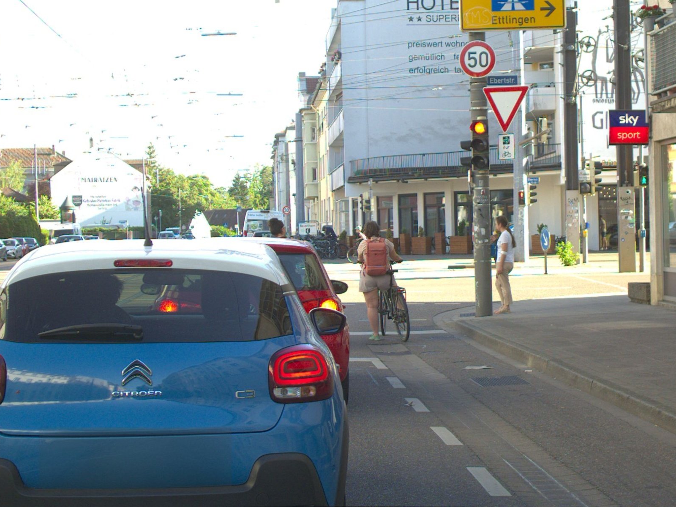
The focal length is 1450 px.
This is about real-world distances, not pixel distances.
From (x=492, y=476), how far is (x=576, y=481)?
520 millimetres

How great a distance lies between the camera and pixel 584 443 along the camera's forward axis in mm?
10325

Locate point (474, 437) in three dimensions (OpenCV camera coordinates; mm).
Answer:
(1035, 1383, 10960)

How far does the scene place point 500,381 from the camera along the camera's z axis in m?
14.6

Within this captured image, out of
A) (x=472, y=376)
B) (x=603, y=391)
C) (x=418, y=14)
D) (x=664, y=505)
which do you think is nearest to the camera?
(x=664, y=505)

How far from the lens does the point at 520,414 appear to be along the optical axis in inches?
475

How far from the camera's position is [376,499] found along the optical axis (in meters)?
8.31

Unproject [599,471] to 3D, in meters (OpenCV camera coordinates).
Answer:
(1.64, 1.36, 9.10)

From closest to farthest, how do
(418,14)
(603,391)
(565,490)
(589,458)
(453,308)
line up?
(565,490)
(589,458)
(603,391)
(453,308)
(418,14)

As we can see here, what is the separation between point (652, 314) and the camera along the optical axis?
21.2 metres

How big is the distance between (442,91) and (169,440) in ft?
227

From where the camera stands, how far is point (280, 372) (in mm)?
5736

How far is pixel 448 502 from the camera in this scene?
8293mm

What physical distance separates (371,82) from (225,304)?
68888 millimetres

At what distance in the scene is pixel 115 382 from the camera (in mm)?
5604

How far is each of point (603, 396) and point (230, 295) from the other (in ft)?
25.3

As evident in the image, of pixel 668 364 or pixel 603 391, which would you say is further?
pixel 668 364

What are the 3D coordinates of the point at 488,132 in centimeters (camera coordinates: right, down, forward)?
(774, -619, 7422)

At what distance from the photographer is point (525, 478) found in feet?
29.7

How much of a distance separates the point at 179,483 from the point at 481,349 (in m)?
13.3

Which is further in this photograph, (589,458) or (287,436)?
(589,458)

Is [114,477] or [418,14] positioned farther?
[418,14]

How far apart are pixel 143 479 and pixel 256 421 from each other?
49 cm
